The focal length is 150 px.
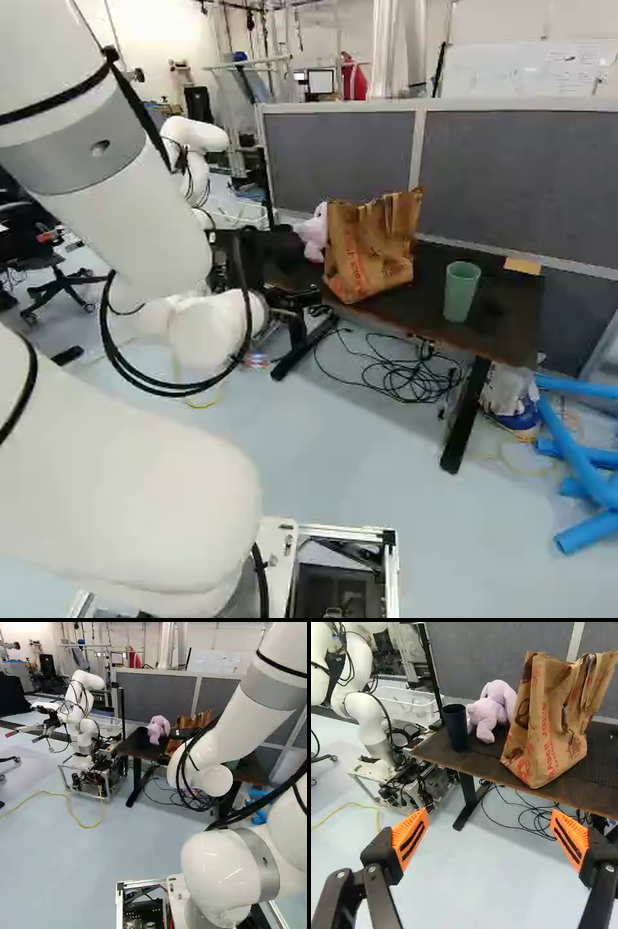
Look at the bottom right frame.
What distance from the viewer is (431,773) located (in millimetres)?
1037

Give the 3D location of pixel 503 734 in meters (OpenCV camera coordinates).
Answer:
(0.187, -0.191, 0.709)

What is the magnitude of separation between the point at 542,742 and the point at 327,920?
42.9 centimetres

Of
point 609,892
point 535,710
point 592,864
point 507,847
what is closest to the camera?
point 609,892

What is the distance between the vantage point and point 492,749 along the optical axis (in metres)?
0.645

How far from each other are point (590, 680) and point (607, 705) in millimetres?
449

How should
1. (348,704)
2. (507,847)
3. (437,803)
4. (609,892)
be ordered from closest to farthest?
(609,892), (348,704), (507,847), (437,803)

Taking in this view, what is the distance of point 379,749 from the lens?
0.901 meters

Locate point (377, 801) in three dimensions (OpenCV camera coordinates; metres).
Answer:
(-0.662, 0.209, 1.287)

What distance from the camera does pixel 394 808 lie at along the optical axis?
1246 millimetres

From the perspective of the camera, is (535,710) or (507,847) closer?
(535,710)

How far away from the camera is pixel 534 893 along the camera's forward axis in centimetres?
71.1

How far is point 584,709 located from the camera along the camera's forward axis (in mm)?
405

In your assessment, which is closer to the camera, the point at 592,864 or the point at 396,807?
the point at 592,864

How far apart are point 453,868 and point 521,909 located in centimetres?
42.1

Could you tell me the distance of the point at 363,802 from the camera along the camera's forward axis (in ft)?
4.724

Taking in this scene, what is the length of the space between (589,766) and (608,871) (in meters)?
0.533

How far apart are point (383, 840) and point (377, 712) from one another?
0.803m

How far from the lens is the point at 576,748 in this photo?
1.542ft

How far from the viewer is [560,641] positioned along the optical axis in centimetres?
61.7

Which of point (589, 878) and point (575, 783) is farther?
point (575, 783)

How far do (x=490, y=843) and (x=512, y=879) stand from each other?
0.243m

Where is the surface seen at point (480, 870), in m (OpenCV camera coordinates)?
(0.094, 0.557, 0.855)
